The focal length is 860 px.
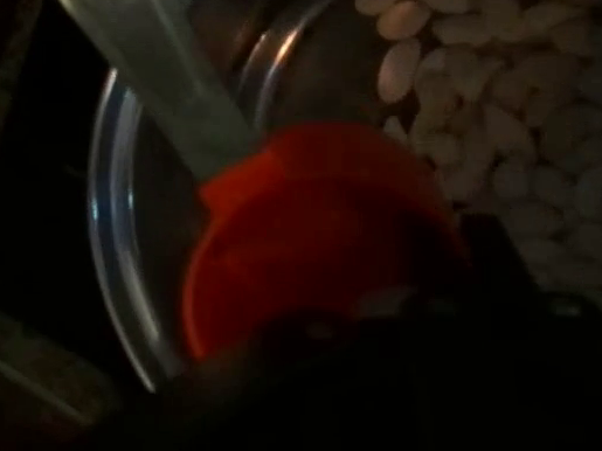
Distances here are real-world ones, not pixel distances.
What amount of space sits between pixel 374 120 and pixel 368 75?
0.052 ft

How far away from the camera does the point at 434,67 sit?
0.924 feet

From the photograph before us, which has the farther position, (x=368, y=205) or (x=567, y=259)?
(x=567, y=259)

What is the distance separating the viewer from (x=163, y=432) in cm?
10.0

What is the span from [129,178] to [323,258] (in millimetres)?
103

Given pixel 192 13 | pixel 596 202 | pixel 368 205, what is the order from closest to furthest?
pixel 368 205 → pixel 192 13 → pixel 596 202

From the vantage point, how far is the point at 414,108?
288 mm

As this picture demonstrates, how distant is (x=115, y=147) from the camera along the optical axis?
9.32 inches

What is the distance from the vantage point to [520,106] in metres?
0.27

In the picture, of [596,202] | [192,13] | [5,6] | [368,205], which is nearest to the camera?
[368,205]

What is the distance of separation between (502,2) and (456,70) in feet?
0.08

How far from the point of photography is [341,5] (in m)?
0.28

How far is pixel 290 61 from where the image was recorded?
29.1cm

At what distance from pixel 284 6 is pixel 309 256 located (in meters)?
0.14

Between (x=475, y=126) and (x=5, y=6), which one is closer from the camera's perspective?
(x=475, y=126)

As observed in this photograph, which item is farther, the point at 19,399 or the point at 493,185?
the point at 19,399

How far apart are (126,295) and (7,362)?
0.25 meters

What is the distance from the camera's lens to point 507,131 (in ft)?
0.90

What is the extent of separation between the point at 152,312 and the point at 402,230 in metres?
0.11

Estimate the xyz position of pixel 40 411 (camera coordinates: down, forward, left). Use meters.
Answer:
(0.095, 0.440, 0.133)

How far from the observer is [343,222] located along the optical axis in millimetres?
151

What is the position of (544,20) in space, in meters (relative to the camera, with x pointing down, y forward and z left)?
(-0.063, 0.262, -0.075)

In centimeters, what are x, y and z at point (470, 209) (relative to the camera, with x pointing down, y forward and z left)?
(-0.5, 28.4, -5.6)
